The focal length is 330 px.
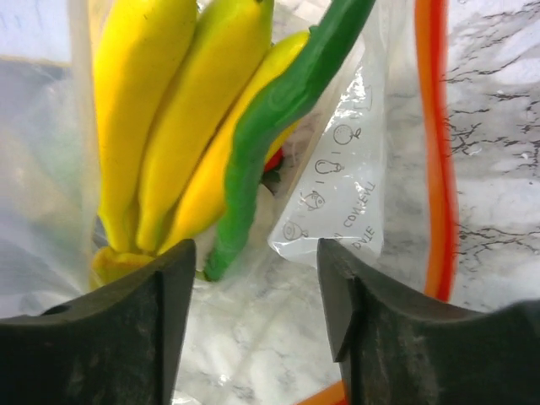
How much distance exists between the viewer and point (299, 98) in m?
0.112

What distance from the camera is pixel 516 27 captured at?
0.540 feet

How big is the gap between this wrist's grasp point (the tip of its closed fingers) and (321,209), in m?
0.036

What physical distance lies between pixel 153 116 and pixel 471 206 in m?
0.164

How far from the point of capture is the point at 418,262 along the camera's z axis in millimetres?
186

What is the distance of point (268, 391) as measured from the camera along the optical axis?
0.246 meters

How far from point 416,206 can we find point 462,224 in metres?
0.025

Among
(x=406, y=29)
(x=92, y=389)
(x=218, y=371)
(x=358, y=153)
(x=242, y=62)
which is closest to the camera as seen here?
(x=92, y=389)

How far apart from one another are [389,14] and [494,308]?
178 mm

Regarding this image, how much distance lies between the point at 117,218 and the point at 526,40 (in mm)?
228

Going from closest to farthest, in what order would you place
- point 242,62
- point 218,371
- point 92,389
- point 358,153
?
point 92,389, point 242,62, point 358,153, point 218,371

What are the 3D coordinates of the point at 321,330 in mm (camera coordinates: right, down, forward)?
(33, 85, 222)

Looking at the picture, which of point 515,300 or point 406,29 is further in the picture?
point 406,29

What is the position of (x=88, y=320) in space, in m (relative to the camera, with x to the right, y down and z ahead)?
(-0.035, 0.022, 0.064)

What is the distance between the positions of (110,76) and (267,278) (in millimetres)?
173

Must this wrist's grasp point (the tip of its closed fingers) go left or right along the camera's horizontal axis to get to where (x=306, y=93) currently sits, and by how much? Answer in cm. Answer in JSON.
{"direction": "right", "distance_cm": 1.8}

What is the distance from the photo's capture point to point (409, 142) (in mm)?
194

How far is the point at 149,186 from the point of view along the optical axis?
0.167m

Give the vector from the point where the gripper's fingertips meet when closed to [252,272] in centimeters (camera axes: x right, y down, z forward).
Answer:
(-0.8, 3.6, 11.5)

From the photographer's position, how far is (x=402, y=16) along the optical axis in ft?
0.660

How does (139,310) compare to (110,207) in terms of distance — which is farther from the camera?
(110,207)

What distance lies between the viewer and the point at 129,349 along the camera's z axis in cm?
7.6

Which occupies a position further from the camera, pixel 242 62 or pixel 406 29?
pixel 406 29

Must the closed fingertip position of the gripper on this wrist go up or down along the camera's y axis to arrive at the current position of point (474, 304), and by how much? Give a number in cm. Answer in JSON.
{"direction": "down", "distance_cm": 3.3}

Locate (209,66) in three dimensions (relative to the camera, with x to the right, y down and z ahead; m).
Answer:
(-0.025, -0.055, 0.133)

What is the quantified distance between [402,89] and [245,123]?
0.384ft

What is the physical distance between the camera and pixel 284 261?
0.803 ft
